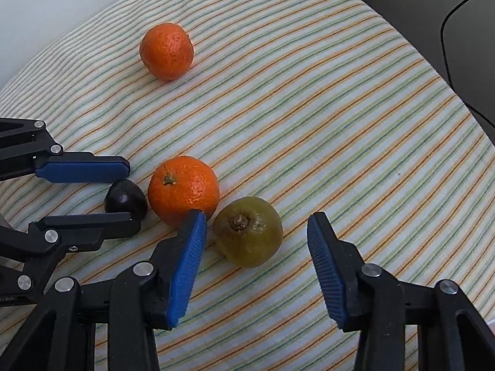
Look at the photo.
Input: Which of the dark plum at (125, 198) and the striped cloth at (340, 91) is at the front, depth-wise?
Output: The nearer one is the dark plum.
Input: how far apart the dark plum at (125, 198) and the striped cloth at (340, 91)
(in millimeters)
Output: Best guess: 145mm.
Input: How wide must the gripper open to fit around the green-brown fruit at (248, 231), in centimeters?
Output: I'd put it at 3.2cm.
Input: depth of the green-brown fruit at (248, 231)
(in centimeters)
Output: Roughly 11.6cm.
